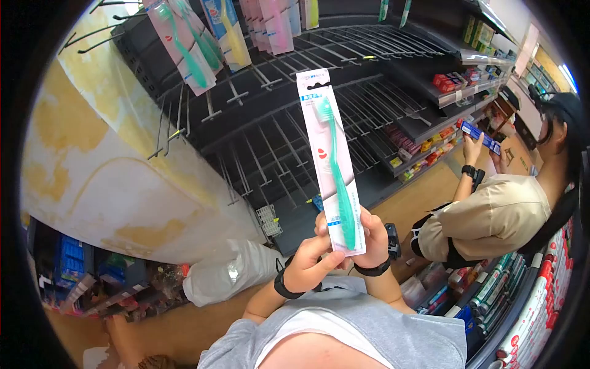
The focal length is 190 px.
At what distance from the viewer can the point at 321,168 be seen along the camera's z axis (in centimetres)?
21.0

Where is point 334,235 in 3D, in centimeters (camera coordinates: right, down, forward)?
(3.2, 4.9, 21.5)

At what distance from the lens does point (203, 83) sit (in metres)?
0.23

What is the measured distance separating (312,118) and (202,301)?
98.4 cm

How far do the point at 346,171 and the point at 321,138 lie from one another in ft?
0.15

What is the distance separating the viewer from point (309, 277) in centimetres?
22.4

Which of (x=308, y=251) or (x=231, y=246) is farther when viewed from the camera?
(x=231, y=246)

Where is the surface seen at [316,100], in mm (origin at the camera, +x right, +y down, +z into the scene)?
(10, -108, 198)

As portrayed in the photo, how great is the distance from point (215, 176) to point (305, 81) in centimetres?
63.7

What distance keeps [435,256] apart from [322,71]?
2.482ft

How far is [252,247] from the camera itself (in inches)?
37.74

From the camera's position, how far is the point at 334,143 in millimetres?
195

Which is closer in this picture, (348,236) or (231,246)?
(348,236)

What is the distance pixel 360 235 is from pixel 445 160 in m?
2.00

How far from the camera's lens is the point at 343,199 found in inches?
7.84

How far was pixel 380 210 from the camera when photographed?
4.717 ft

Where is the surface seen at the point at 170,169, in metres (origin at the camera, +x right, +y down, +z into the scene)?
(-0.363, -0.065, 0.401)

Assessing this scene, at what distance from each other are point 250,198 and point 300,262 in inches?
42.23

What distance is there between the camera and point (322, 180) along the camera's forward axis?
211 millimetres

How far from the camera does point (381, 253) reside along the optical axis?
241 millimetres
